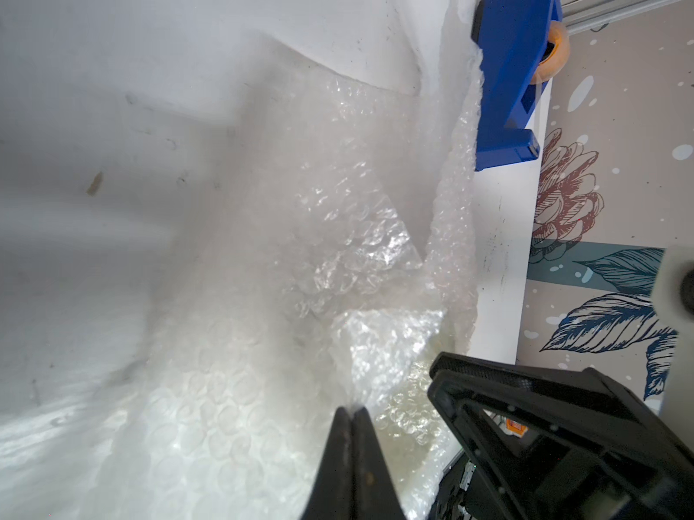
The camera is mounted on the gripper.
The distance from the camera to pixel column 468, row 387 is 13 centimetres.
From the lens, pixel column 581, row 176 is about 58 centimetres away.
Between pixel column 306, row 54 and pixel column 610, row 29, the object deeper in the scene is pixel column 610, row 29.
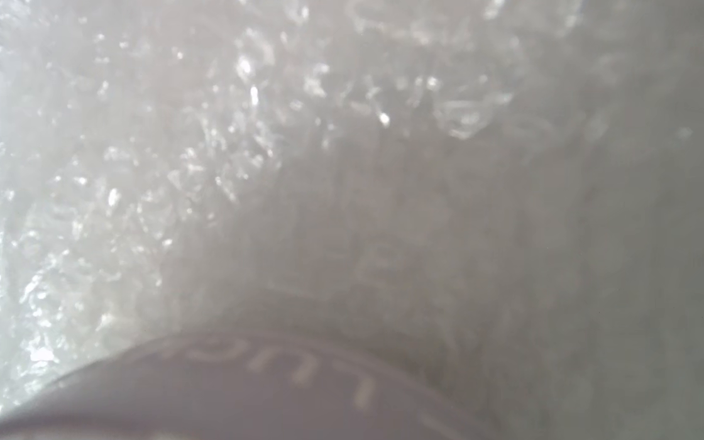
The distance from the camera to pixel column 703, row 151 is 8 centimetres.
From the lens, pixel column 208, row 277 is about 10 centimetres away.
